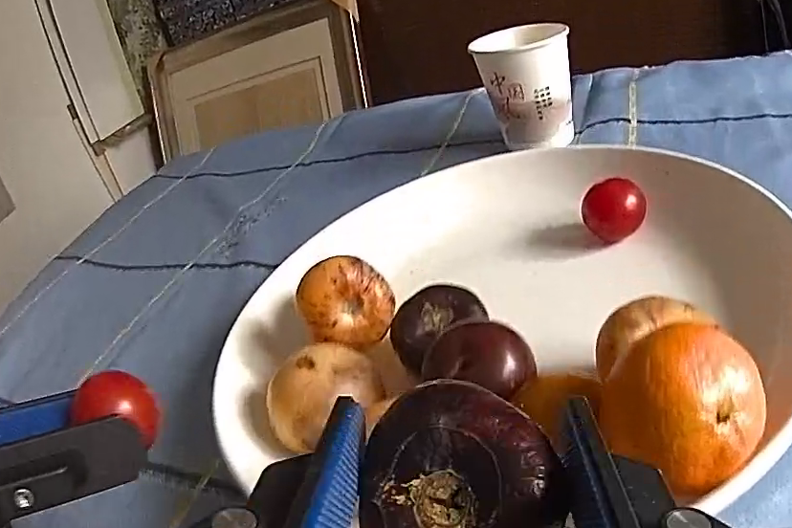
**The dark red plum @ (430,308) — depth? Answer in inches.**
Approx. 9.5 in.

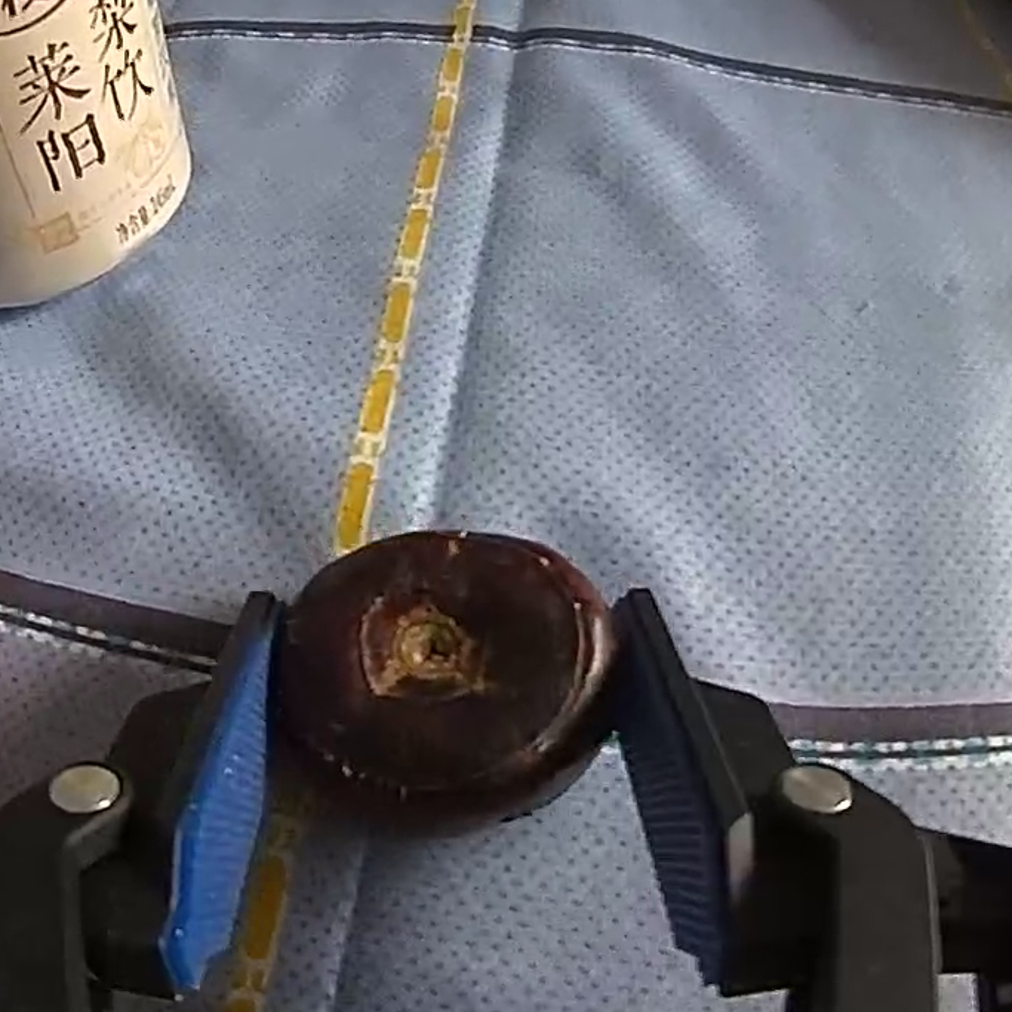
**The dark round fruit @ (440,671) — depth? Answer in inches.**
Approx. 4.2 in.

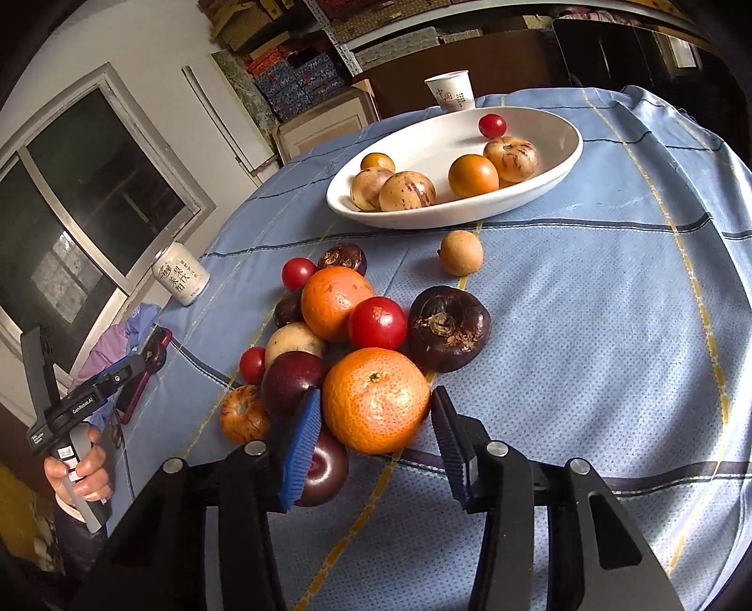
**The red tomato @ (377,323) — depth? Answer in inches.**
Approx. 5.3 in.

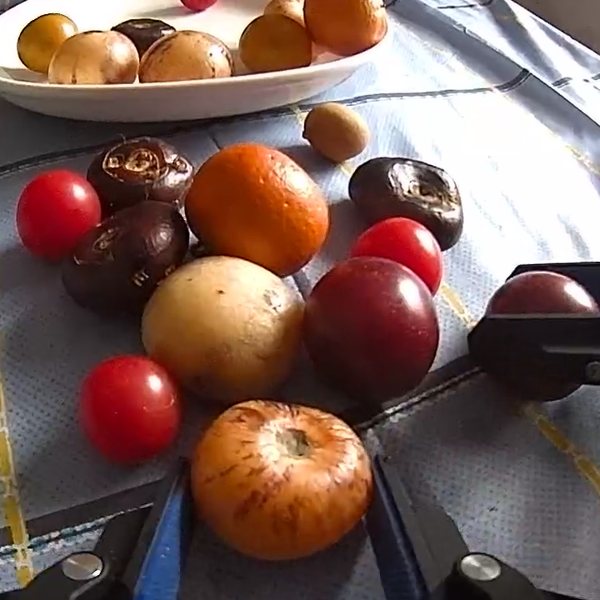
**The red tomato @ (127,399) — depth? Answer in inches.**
Approx. 4.7 in.

